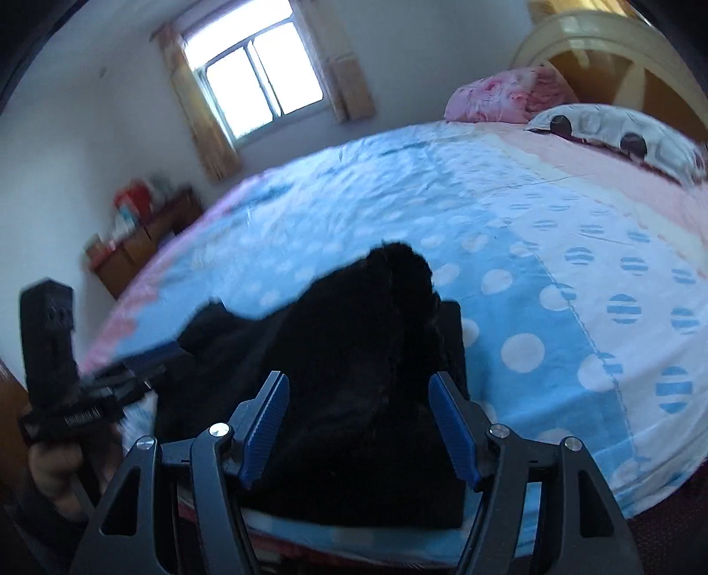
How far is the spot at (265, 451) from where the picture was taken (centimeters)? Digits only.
7.7
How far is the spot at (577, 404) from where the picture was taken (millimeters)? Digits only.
108
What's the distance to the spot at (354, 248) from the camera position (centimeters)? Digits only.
36.2
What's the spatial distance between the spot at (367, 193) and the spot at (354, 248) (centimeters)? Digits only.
21.0
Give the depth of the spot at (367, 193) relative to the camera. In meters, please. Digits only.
0.511
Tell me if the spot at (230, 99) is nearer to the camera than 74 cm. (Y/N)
N.
